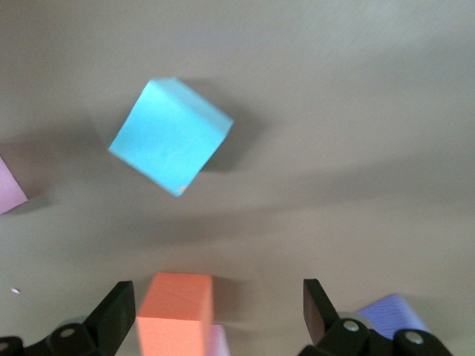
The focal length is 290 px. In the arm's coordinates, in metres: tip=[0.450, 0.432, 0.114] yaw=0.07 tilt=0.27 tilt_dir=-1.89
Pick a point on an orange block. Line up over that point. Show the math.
Orange block: at (175, 314)
Spot straight below the gripper: (239, 197)
Error right in the image ≈ -0.054 m
Error up in the image ≈ -0.091 m
Image right, in the arm's axes = (cos(yaw), sin(yaw)) = (cos(0.07), sin(0.07)) = (0.998, 0.070)
Image up, in the arm's axes = (-sin(yaw), cos(yaw)) = (-0.070, 0.998)
Move = error right · image right + error up · image up = -0.054 · (0.998, 0.070) + (-0.091) · (-0.070, 0.998) = (-0.048, -0.095) m
Target = tip + move = (0.450, 0.432) + (-0.048, -0.095) = (0.402, 0.337) m
Distance to move = √((-0.048)² + (-0.095)²) = 0.106 m
Lined up already (within 0.02 m)? 0.106 ≥ 0.02, so no
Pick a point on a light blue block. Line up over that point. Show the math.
Light blue block: at (172, 131)
Spot straight below the gripper: (239, 197)
Error right in the image ≈ -0.039 m
Error up in the image ≈ 0.075 m
Image right, in the arm's axes = (cos(yaw), sin(yaw)) = (cos(0.07), sin(0.07)) = (0.998, 0.070)
Image up, in the arm's axes = (-sin(yaw), cos(yaw)) = (-0.070, 0.998)
Move = error right · image right + error up · image up = -0.039 · (0.998, 0.070) + 0.075 · (-0.070, 0.998) = (-0.044, 0.072) m
Target = tip + move = (0.450, 0.432) + (-0.044, 0.072) = (0.406, 0.504) m
Distance to move = √((-0.044)² + 0.072²) = 0.084 m
Lined up already (within 0.02 m)? 0.084 ≥ 0.02, so no
